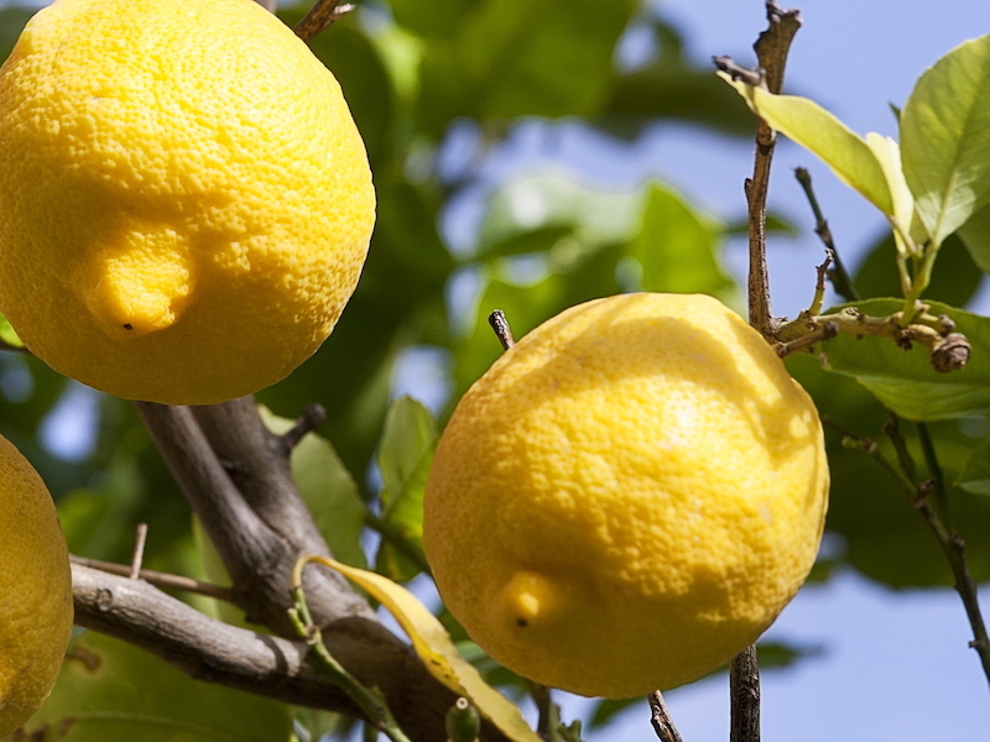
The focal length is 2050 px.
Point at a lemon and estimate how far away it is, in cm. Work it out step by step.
Pixel: (628, 496)
Edge pixels: (479, 644), (770, 350)
Apparent size = √((770 − 479)² + (644 − 350)²) = 414 px
Physical size ≈ 6.6 cm
Depth = focal length × physical size ÷ apparent size = 2050 × 6.6 ÷ 414 = 32.7 cm
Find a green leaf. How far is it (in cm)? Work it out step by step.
Pixel: (404, 482)
Edge pixels: (397, 579), (410, 396)
Apparent size = √((410 − 397)² + (579 − 396)²) = 183 px
Physical size ≈ 4.4 cm
Depth = focal length × physical size ÷ apparent size = 2050 × 4.4 ÷ 183 = 49.3 cm
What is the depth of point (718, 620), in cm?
32.5
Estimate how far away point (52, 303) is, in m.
0.34
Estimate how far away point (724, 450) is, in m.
0.33
